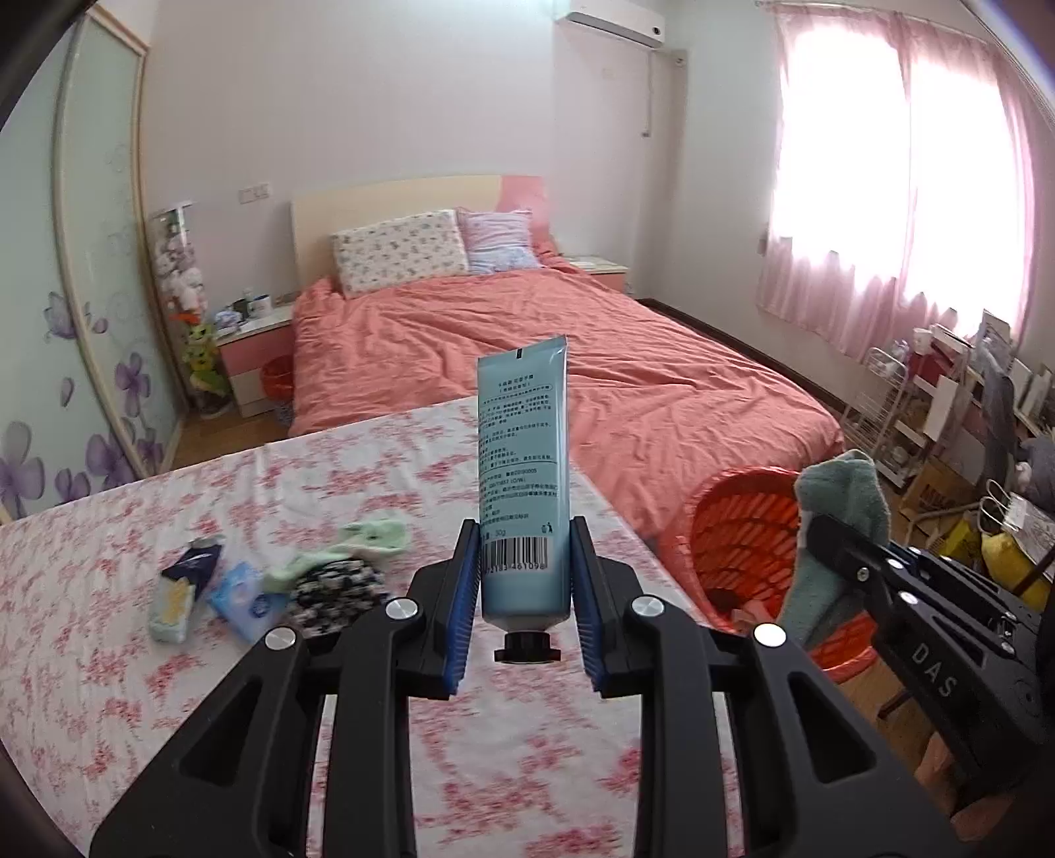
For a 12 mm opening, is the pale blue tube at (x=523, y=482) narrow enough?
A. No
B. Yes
A
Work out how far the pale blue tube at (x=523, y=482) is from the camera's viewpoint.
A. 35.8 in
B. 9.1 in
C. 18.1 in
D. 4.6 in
D
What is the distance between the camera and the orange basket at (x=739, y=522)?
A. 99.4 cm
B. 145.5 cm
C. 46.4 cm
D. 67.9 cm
C
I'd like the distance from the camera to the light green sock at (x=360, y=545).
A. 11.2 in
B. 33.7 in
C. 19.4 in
A
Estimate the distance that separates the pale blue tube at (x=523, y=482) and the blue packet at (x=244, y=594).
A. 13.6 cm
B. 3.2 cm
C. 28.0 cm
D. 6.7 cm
C
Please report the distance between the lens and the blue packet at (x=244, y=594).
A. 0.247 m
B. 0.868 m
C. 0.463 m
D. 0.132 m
A
